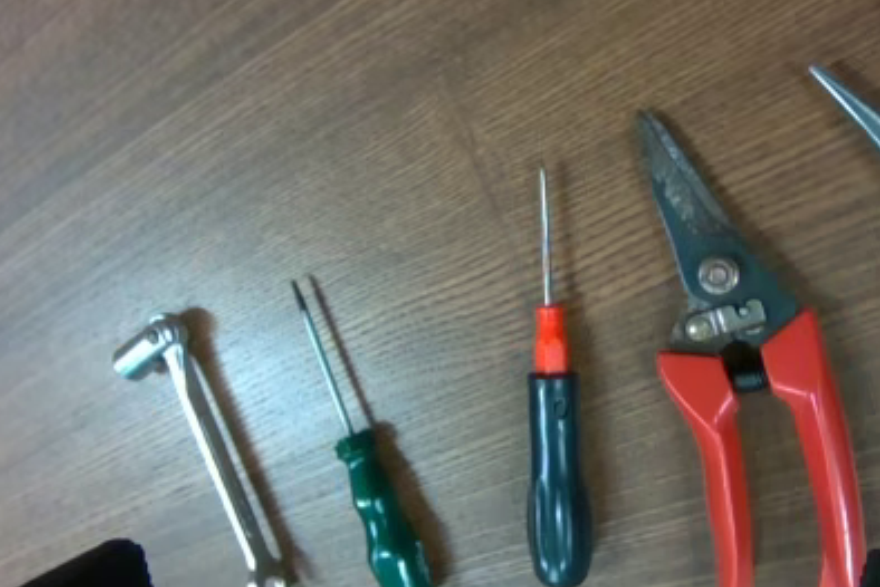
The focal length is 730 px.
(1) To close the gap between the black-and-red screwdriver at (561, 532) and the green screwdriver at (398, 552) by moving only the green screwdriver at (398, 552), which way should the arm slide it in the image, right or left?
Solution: right
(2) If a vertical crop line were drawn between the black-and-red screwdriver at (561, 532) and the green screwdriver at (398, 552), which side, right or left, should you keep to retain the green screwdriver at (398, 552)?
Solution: left
